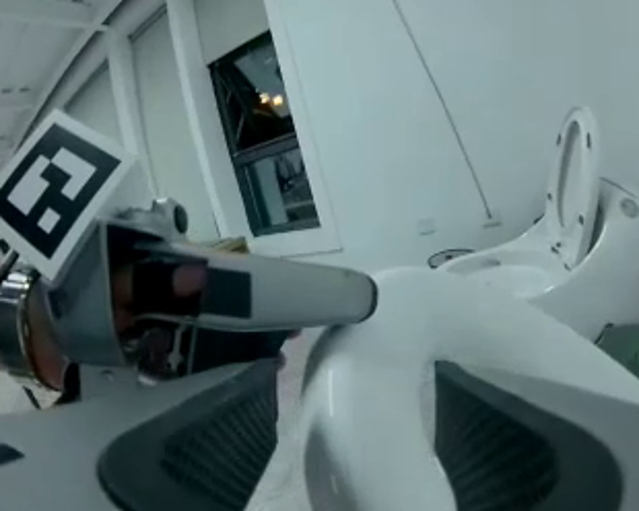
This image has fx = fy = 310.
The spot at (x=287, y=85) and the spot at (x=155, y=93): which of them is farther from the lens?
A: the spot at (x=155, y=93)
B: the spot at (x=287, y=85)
A
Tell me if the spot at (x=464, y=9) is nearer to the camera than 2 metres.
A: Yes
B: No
A
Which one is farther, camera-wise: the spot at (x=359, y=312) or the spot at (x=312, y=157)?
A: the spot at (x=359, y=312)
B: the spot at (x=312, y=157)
B
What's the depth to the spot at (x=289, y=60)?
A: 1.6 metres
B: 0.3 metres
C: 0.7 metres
A
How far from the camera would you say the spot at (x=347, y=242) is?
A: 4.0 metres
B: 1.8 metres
B
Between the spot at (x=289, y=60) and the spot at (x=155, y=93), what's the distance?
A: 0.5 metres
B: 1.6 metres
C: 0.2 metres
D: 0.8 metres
B
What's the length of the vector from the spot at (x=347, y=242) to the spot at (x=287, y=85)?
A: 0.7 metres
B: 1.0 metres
B
